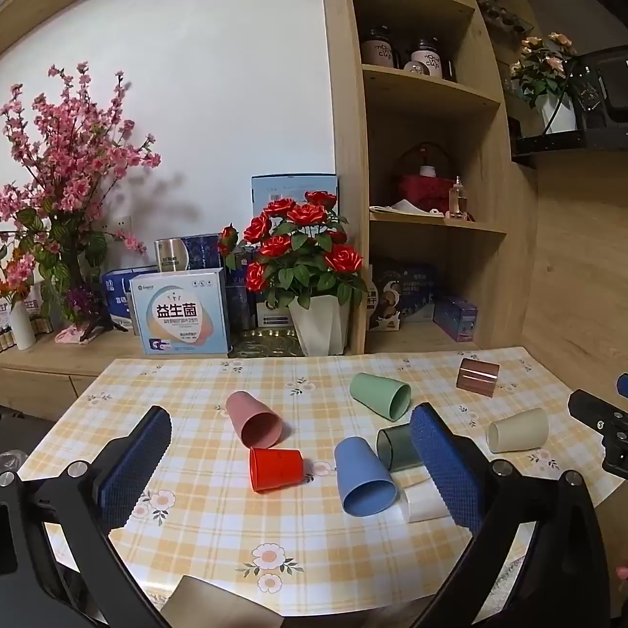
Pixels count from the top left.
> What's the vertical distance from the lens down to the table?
13.9 in.
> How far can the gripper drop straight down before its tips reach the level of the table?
10.8 in.
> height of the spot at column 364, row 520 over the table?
0.0 in.
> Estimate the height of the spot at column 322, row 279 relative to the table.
8.3 in.
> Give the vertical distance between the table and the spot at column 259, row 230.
12.4 in.
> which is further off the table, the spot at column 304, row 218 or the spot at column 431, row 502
The spot at column 304, row 218.
